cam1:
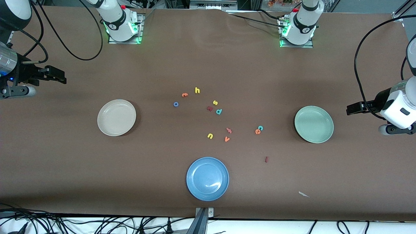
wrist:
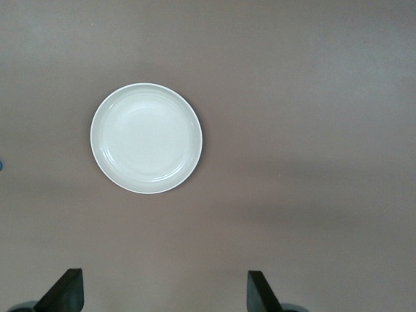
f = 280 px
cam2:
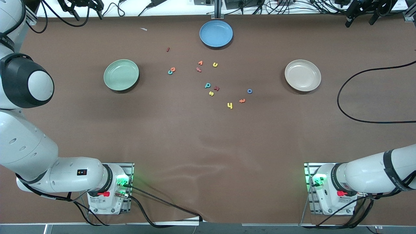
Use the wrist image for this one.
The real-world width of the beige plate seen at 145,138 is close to 20.0 cm.
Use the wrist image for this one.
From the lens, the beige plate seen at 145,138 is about 51.7 cm away.
